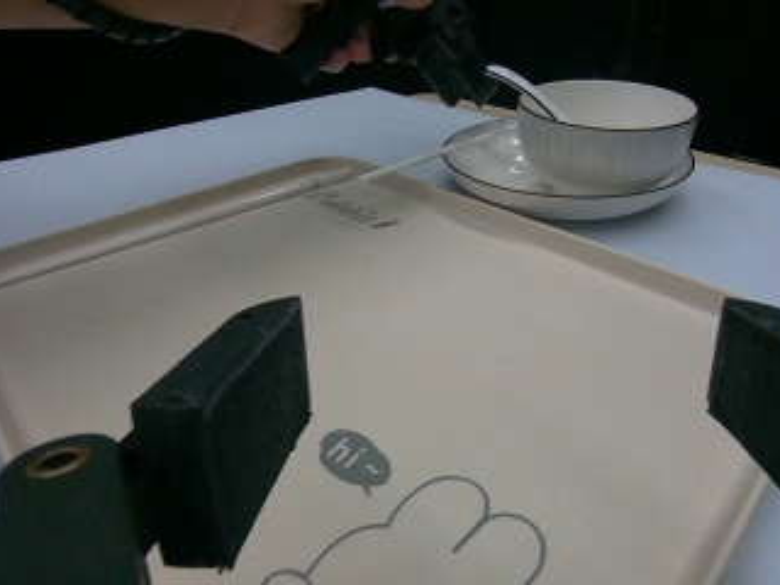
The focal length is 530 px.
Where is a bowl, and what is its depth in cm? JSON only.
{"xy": [610, 152], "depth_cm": 31.5}
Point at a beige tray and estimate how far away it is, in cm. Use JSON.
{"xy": [510, 347], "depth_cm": 24.7}
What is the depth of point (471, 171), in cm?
41.6
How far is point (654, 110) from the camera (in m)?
0.37
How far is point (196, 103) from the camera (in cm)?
95.8
